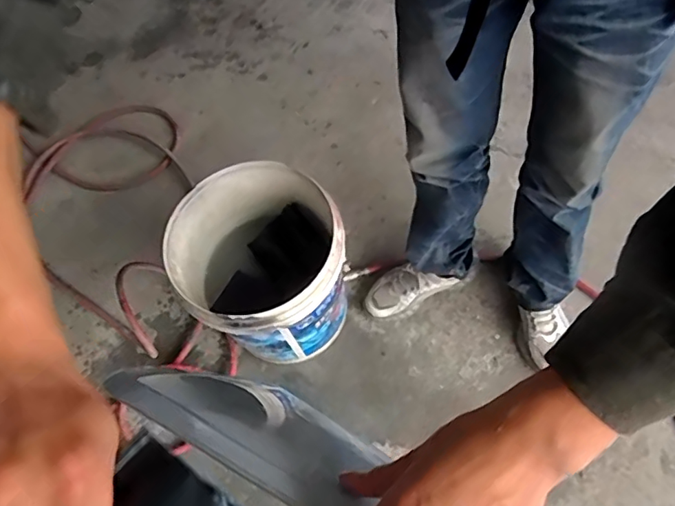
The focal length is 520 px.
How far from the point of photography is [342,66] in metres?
1.527

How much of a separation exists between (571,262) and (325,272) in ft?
1.529

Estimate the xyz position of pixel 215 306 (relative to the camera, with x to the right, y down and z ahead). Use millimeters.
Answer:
(-241, 106, 1024)

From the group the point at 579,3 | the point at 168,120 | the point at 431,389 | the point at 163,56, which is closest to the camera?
the point at 579,3

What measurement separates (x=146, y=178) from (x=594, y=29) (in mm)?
1166

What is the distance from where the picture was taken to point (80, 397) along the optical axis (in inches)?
9.18

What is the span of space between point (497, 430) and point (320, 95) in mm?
1329

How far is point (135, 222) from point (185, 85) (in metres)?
0.467

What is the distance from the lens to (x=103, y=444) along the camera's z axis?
0.213 m

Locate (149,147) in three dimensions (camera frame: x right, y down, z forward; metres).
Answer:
(-0.522, -0.293, 1.444)

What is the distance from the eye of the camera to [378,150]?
1403mm

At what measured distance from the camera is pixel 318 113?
146.8 centimetres

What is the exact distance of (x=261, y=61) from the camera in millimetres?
1583

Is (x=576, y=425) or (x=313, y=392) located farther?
(x=313, y=392)

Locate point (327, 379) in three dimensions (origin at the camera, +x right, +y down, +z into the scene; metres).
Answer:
(-0.021, 0.281, 1.150)

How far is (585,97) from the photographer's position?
2.118 ft

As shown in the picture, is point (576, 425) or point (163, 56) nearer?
point (576, 425)

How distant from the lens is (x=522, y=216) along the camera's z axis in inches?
38.25

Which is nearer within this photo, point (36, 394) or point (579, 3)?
point (36, 394)

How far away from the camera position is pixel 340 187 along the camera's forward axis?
4.465ft

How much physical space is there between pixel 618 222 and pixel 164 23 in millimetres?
1533

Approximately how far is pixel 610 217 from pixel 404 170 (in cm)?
51.1

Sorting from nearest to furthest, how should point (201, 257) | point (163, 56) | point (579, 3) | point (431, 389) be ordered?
point (579, 3) < point (201, 257) < point (431, 389) < point (163, 56)
